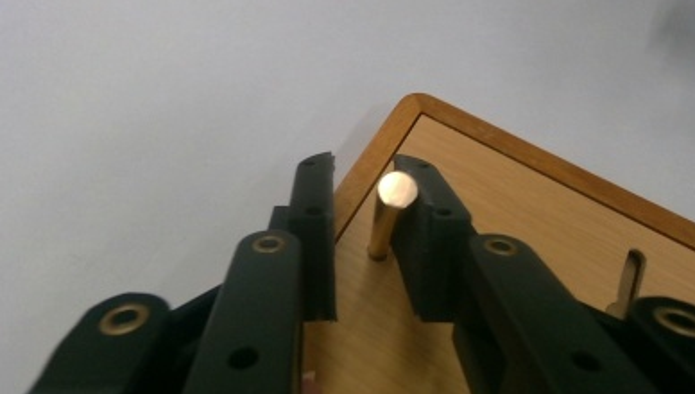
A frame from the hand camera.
Input: Which has the lower depth value, pixel (579, 68) or the shiny brass-coloured peg near (387, 217)?
Output: The shiny brass-coloured peg near (387, 217).
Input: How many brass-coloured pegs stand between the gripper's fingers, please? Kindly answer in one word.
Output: One
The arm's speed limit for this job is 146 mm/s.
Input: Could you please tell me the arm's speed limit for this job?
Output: The arm's speed limit is 146 mm/s.
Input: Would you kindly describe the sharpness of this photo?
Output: Slightly soft and blurry
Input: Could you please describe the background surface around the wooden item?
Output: It is a plain, pale grey surface.
